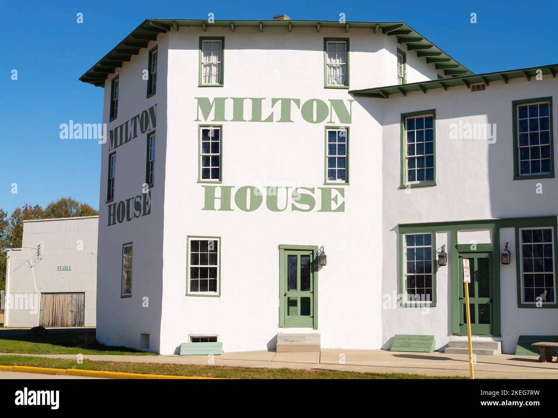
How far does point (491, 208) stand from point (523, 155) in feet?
5.84

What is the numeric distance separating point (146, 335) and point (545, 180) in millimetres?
12917

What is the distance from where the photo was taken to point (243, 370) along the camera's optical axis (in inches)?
592

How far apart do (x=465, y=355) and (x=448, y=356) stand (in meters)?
0.49

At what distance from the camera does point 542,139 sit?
62.9 ft

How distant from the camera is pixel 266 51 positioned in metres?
21.4

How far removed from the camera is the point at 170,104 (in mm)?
21085

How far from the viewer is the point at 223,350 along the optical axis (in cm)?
2015

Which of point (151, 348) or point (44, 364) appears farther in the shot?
point (151, 348)

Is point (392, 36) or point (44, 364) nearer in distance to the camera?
point (44, 364)

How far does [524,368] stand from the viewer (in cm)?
1554

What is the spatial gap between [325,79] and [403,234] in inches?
219

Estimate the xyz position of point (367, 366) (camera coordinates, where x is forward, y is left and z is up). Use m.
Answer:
(15.99, -2.11, -3.77)

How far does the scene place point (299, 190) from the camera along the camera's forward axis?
20986mm

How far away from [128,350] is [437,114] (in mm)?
12286

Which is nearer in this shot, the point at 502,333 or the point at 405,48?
the point at 502,333

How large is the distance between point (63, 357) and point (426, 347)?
10.5 m

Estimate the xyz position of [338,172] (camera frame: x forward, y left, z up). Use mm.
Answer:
(21318, -1885, 1169)

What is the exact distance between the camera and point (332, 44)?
21.8 m

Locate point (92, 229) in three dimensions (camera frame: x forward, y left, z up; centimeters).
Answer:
(4540, 1268, -136)

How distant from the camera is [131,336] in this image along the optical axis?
72.6 feet
